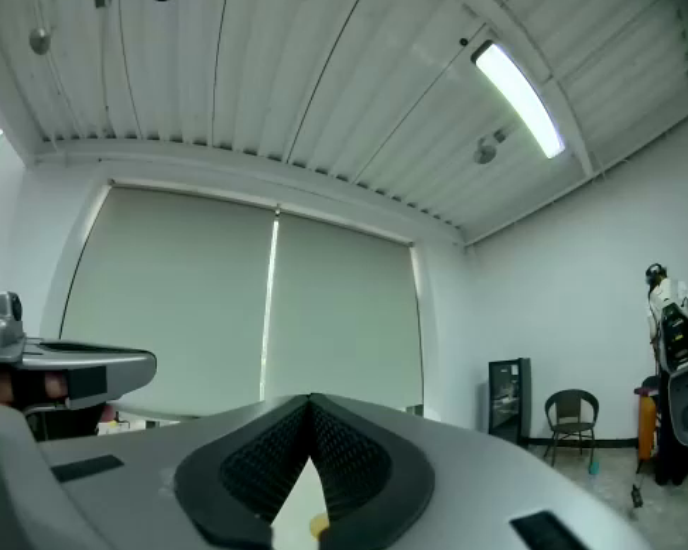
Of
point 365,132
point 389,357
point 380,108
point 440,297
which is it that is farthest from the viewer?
point 440,297

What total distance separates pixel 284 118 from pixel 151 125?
1.223 m

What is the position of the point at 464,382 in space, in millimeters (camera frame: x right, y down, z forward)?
(1475, 1247, 2265)

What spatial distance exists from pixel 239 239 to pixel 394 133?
1.674 metres

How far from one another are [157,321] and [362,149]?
7.520 ft

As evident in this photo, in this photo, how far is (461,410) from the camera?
211.1 cm

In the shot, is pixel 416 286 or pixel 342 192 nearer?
pixel 342 192

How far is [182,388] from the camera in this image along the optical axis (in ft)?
3.805

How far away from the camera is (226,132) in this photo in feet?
4.994

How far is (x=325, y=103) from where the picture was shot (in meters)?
1.424

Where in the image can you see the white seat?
(300, 505)

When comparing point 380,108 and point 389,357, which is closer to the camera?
point 380,108

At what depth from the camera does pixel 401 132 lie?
1.689 m

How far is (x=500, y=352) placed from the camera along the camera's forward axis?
7.937 feet

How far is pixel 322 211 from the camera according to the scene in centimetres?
215.9

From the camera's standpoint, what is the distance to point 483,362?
8.395 ft

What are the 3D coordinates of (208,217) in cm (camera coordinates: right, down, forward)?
(-123.5, -56.0, 169.6)

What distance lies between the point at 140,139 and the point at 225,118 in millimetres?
932
